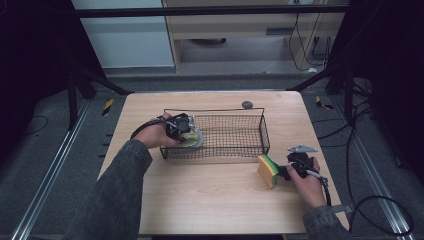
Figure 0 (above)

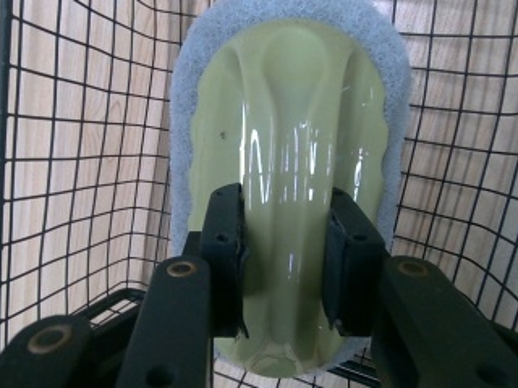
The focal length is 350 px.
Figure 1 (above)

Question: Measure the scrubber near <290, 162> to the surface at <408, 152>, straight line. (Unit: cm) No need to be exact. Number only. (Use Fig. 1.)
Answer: 8

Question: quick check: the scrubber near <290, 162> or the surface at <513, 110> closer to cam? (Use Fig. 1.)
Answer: scrubber near <290, 162>

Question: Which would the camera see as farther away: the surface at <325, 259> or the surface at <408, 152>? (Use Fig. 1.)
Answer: surface at <408, 152>

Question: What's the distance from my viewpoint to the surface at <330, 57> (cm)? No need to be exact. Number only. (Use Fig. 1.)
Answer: 8

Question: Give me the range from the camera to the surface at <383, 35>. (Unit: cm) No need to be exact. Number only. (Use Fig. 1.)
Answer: 10

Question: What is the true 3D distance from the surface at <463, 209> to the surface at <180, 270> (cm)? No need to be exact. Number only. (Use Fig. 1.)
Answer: 12

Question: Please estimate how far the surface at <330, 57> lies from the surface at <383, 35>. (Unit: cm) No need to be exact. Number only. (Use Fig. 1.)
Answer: 3

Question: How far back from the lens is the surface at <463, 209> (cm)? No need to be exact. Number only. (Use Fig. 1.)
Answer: 14

